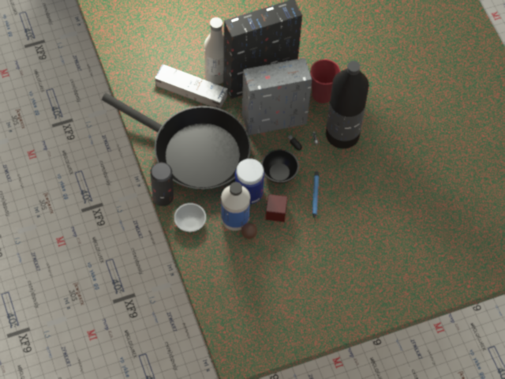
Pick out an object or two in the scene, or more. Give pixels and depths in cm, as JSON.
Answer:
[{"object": "bottle", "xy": [235, 207], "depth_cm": 312.9}, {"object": "can", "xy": [162, 184], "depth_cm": 315.2}]

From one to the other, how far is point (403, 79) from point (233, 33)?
531 mm

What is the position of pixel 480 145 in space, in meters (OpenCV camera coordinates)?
(0.584, -0.112, 3.361)

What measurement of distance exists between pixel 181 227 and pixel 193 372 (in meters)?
0.95

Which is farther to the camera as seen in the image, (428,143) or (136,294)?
(136,294)

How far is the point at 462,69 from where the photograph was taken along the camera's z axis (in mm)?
3472

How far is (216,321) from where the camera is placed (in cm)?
311.2

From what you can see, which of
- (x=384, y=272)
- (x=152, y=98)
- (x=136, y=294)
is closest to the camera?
(x=384, y=272)

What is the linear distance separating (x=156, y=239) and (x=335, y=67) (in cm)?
114.8

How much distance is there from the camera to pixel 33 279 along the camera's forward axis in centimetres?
417.8

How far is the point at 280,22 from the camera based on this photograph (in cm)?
319.1

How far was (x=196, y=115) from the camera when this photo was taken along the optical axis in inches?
132.04

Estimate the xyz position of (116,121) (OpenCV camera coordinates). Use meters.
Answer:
(-0.462, -0.229, 4.463)

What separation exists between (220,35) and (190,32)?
25.4 cm

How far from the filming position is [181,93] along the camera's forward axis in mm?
3404

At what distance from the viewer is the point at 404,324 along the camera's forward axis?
122.88 inches

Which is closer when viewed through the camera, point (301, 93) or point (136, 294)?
point (301, 93)

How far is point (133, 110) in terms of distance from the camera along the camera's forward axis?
3.32m
